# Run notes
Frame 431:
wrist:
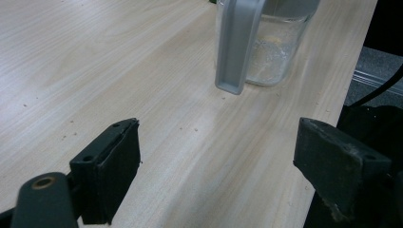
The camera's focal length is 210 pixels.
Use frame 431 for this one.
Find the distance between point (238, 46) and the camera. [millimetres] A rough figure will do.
Estimated at 132 mm.
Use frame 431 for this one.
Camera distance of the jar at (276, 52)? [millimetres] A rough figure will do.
164 mm, roughly.
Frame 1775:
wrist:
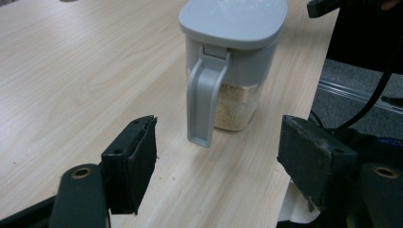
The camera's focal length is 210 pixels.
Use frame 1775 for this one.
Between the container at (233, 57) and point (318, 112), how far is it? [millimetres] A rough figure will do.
It comes to 1110 mm.
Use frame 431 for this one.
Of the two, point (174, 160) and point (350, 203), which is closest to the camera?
Looks like point (350, 203).
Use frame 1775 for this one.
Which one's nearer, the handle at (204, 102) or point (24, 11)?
The handle at (204, 102) sits closer.
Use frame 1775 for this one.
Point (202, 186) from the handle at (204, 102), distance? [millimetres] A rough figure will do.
I'd say 82 mm.
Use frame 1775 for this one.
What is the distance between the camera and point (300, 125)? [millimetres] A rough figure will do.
87 mm from the camera.
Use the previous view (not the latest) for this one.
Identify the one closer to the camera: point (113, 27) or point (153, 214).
Point (153, 214) is the nearer one.
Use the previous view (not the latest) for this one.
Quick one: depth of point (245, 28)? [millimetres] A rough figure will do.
I'd say 122 mm.
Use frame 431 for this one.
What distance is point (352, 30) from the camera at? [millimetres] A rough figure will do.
Around 251 mm.
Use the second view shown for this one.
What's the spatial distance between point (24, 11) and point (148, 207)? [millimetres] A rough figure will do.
That's roughly 452 mm.
